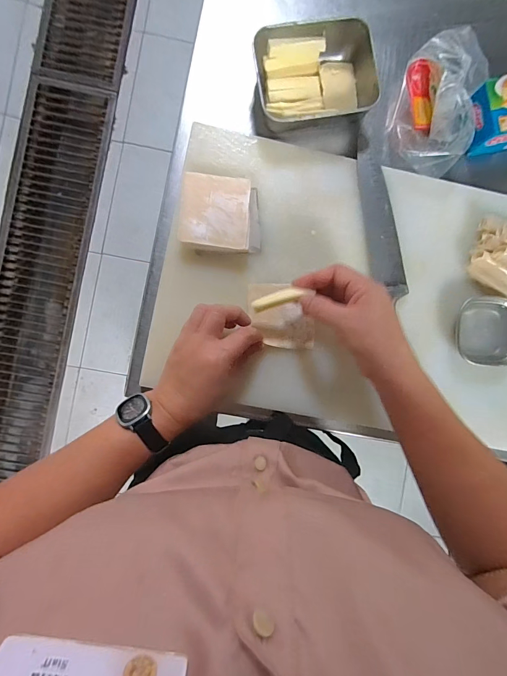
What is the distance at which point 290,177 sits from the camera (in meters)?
0.42

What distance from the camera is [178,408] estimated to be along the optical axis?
1.142ft

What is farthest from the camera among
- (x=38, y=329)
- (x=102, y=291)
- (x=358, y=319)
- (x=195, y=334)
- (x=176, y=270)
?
(x=38, y=329)

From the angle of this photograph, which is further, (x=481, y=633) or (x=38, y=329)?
(x=38, y=329)

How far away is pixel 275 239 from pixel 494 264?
251 millimetres

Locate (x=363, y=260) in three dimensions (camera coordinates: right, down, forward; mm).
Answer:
(128, -90, 415)

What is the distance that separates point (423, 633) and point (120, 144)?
152.8 centimetres

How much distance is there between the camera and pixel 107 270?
4.265 ft

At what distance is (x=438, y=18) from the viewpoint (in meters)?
0.46

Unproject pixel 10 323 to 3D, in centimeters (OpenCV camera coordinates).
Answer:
(-92.1, -5.5, 134.9)

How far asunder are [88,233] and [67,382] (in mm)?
544

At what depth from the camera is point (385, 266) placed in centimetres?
41.5

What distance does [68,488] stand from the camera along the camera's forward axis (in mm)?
308

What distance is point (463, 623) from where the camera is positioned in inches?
5.93

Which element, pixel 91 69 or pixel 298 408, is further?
pixel 91 69

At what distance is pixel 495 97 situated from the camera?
15.91 inches

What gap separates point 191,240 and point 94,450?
23.2cm

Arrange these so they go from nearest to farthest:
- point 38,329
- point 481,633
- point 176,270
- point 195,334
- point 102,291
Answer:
point 481,633, point 195,334, point 176,270, point 102,291, point 38,329

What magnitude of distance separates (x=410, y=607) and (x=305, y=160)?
0.42 metres

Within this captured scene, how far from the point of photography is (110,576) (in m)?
0.18

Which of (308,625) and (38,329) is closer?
(308,625)

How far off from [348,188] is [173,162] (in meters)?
0.21

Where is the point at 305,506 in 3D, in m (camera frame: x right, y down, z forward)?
(0.032, 0.102, 0.216)
